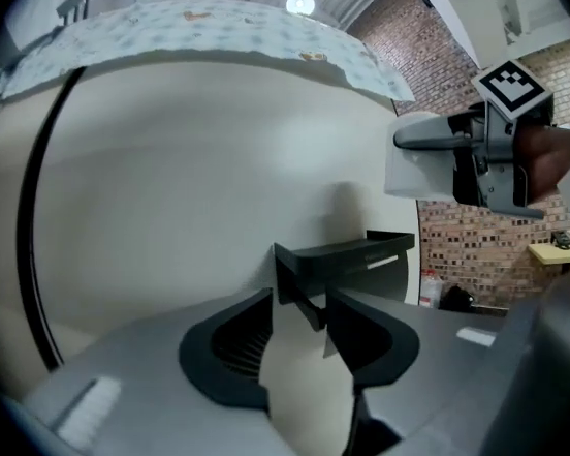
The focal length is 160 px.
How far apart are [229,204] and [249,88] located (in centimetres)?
21.3

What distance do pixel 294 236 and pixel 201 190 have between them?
0.477 feet

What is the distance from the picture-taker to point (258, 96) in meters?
0.219

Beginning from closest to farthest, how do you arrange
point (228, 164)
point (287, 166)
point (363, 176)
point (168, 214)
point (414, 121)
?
point (414, 121) < point (168, 214) < point (228, 164) < point (287, 166) < point (363, 176)

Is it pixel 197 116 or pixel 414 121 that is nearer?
pixel 414 121

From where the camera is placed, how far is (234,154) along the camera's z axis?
20.9cm

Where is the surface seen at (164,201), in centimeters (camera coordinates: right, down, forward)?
(-16.0, -3.2, 18.0)

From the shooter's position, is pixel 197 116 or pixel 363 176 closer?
pixel 197 116

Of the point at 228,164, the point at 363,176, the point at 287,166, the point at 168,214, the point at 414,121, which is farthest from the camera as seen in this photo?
the point at 363,176

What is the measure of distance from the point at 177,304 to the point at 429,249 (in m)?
2.220

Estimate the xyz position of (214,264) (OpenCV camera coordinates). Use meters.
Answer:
(-0.094, 0.048, 0.199)

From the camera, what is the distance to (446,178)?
0.376 feet

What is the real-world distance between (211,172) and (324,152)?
0.626 feet

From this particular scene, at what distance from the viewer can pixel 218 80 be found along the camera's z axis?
19.7cm

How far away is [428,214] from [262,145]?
82.75 inches

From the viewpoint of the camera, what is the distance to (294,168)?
0.773ft

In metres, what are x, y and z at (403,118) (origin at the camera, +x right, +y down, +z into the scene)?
(0.146, -0.137, 0.135)

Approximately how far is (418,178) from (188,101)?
346mm

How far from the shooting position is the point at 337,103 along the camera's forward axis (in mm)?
269

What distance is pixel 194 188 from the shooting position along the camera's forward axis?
0.631ft

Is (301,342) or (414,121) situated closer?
(414,121)

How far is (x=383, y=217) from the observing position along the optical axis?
293 millimetres

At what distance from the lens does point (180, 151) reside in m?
0.185
